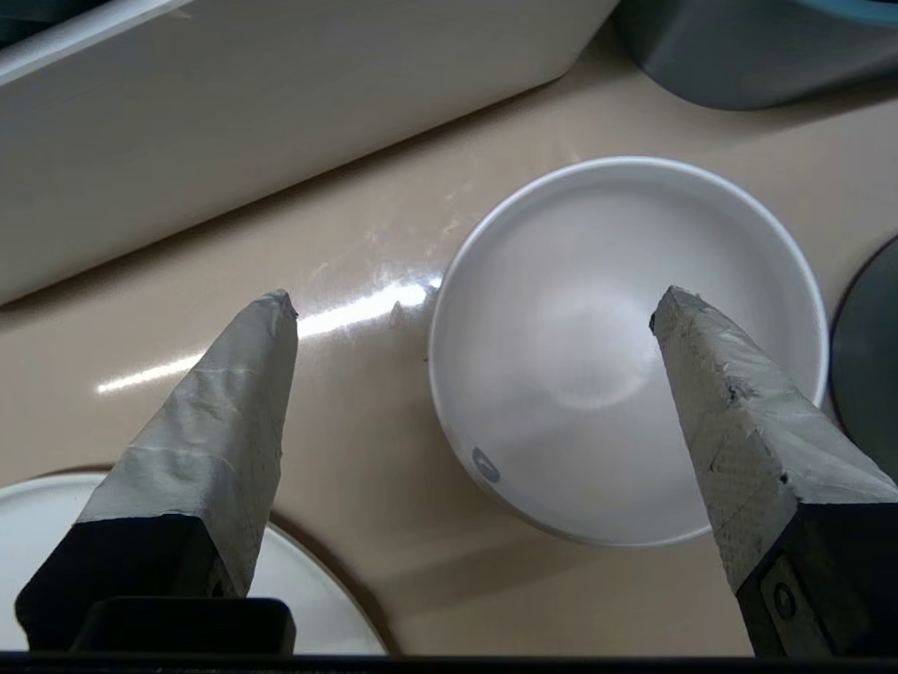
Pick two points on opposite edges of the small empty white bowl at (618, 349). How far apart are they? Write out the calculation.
True size ≈ 11.3 cm
Endpoints: (490, 494), (754, 198)
Apparent size = √((754 - 490)² + (494 - 198)²) = 397 px
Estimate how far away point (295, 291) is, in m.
0.244
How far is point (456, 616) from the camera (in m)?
0.246
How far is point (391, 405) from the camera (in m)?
0.244
